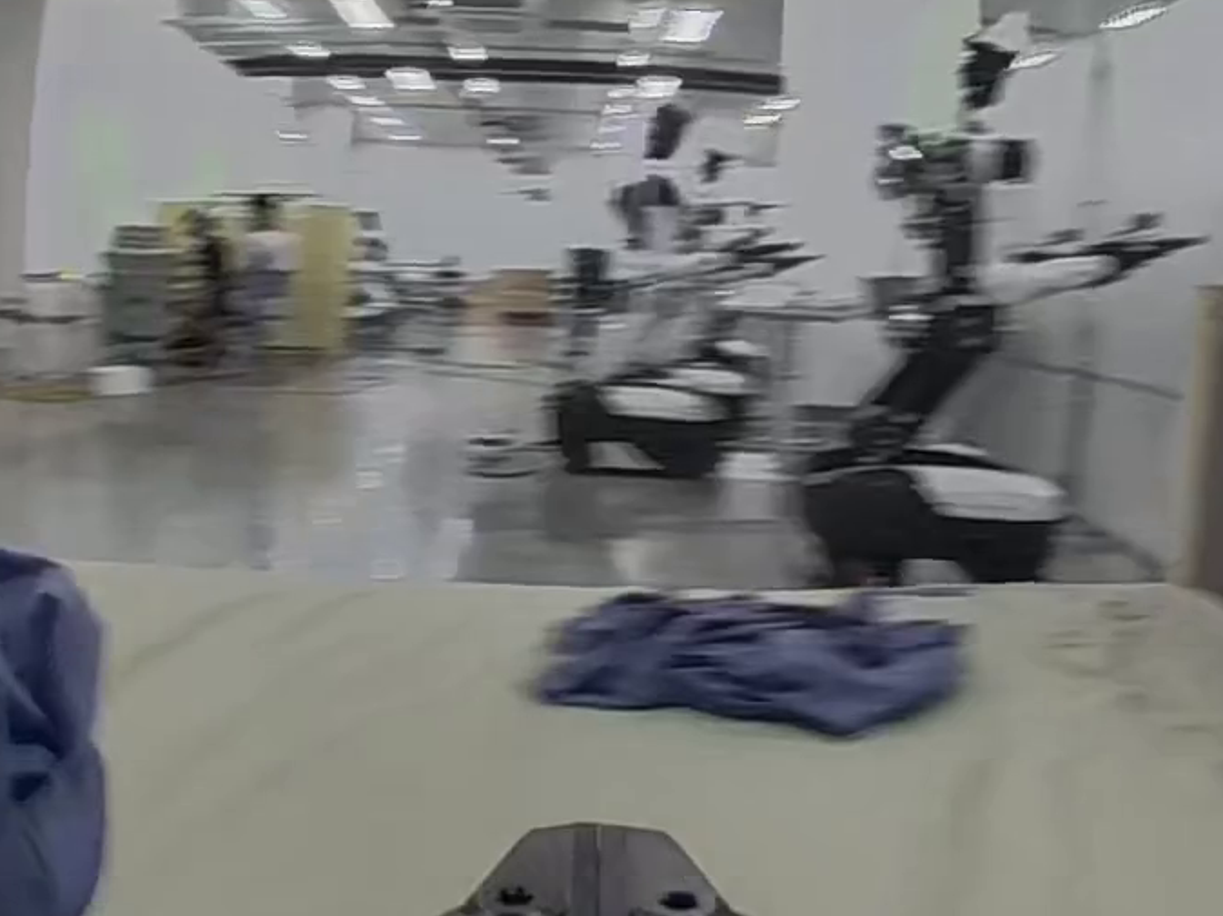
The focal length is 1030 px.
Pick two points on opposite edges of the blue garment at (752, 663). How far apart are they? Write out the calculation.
Actual size ≈ 34.0 cm
Edge pixels: (550, 654), (960, 674)
Size in the image = √((960 − 550)² + (674 − 654)²) = 410 px
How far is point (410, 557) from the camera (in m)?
3.01
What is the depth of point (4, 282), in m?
6.33
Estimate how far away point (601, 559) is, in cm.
303.9
